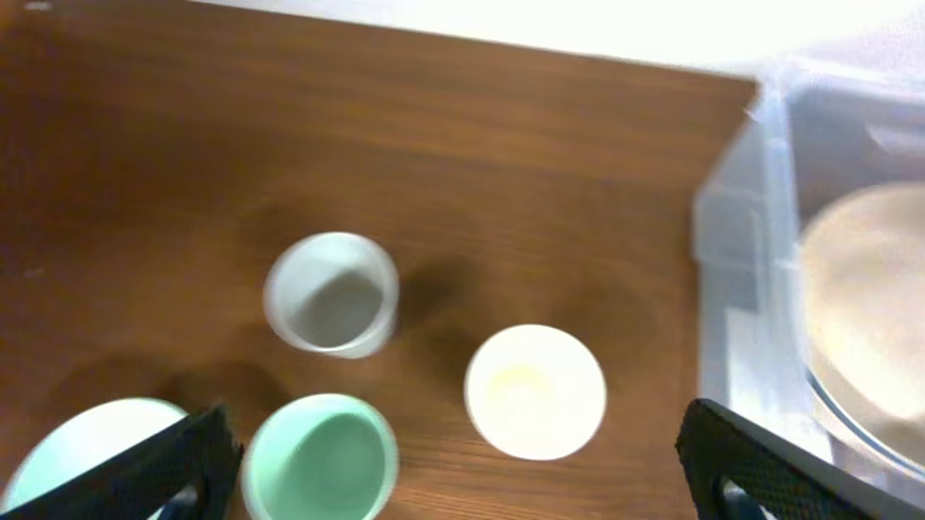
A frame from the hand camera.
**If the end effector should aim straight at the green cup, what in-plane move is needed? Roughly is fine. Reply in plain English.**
The offset is 4 inches left and 8 inches down.

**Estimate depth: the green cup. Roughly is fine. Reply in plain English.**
The green cup sits about 13 inches away.

